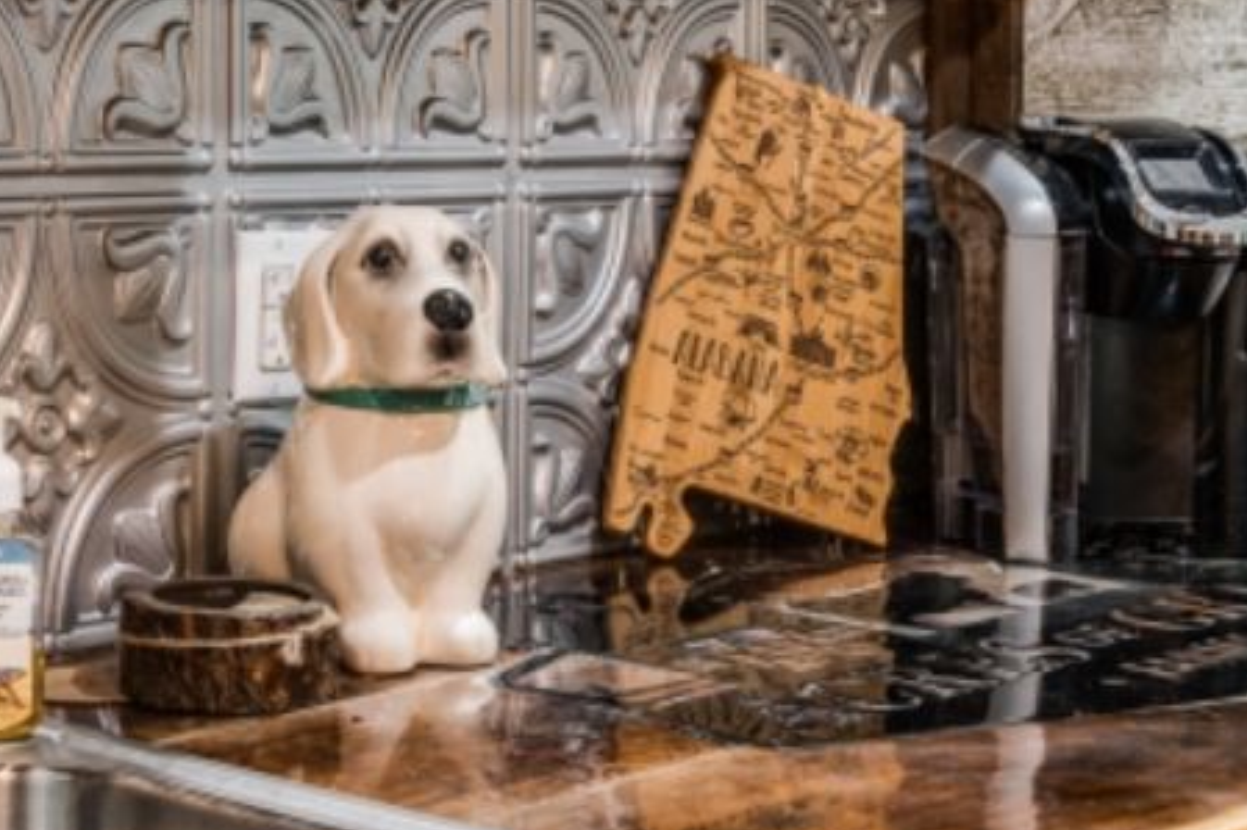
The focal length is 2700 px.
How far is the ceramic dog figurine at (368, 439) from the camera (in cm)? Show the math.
Edges: (400, 204), (362, 676)
Actual size ≈ 30.4 cm
Size in the image = sqrt((400 - 362)^2 + (676 - 204)^2) = 474 px
Distance from the camera = focal length * actual size / size in the image = 2700 * 30.4 / 474 = 173.2 cm
